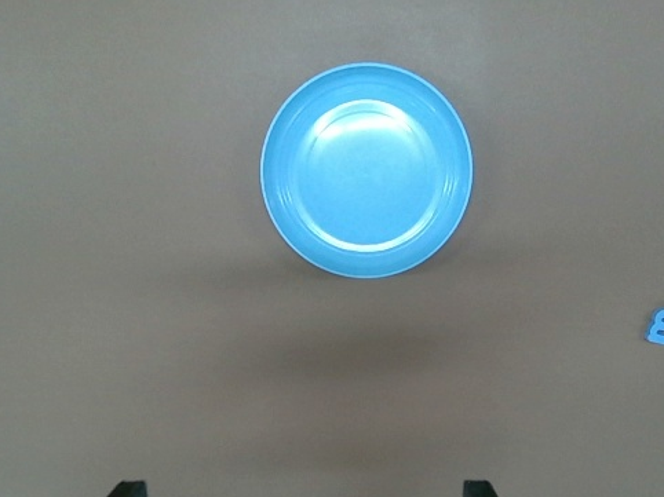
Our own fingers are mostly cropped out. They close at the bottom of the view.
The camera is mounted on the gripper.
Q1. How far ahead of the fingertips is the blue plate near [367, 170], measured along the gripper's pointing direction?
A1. 14.3 in

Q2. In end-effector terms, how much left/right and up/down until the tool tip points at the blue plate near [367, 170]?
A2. right: 1.4 in, up: 5.8 in

